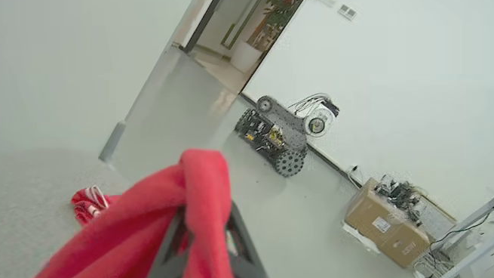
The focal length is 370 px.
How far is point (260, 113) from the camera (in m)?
2.752
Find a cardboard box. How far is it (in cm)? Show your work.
Pixel: (373, 217)
Opposite edges: (356, 197), (417, 257)
Size in pixels = √((417 - 356)² + (257 - 197)²) = 86 px
Actual size ≈ 65.4 cm
Distance = focal length · actual size / size in pixels = 370 · 65.4 / 86 = 281.4 cm
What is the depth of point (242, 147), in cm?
290.3
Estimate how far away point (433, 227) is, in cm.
314.6
